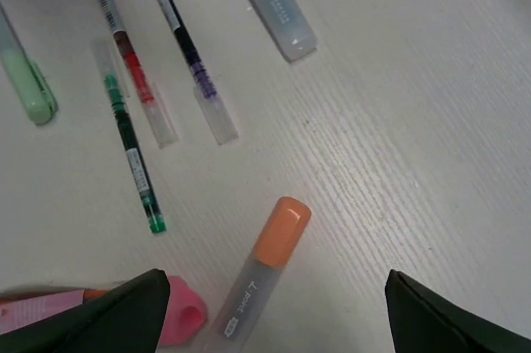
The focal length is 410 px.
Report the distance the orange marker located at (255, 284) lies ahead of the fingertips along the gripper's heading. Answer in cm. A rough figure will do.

Something like 6 centimetres.

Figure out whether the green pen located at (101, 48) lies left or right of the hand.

Going by the photo, left.

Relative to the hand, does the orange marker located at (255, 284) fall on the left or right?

Should be left.

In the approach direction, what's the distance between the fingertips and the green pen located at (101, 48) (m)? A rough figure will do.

0.20 metres ahead.

